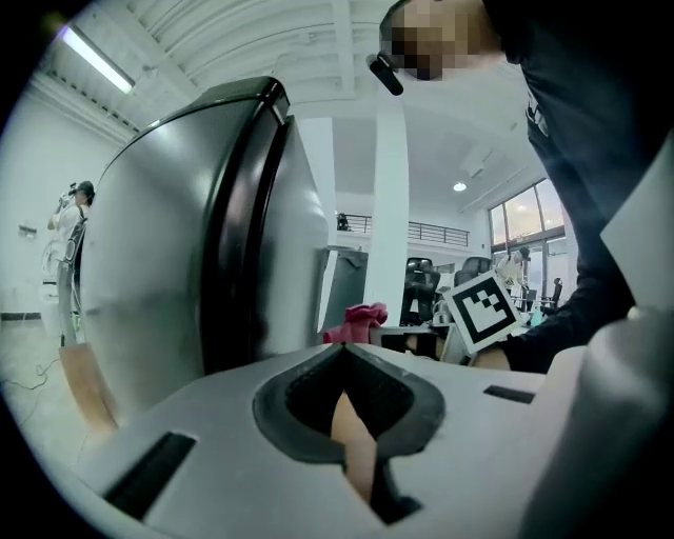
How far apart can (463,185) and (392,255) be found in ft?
21.203

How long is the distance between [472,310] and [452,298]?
0.022 m

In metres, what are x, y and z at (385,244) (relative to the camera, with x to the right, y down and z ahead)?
(0.260, -0.114, 0.900)

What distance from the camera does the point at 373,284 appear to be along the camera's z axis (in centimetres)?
89.2

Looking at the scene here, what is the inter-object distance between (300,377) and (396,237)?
3.031 ft

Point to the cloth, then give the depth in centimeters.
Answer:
(358,320), 20.7 centimeters

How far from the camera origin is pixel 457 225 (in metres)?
5.951

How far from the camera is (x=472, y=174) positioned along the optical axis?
157.05 inches

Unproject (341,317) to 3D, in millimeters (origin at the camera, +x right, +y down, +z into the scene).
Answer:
(5, 453, 1315)

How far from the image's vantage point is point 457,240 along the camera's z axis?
600.8 cm

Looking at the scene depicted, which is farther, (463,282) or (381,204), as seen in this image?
(463,282)

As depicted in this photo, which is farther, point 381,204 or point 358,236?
point 358,236

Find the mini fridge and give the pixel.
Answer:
(170,263)

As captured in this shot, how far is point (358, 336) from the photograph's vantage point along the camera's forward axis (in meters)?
0.191

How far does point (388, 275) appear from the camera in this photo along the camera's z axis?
88.9cm

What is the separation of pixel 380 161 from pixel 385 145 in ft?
0.522

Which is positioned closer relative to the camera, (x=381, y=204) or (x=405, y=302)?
(x=381, y=204)

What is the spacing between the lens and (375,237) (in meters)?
0.907

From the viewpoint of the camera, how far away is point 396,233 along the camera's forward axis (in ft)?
2.951
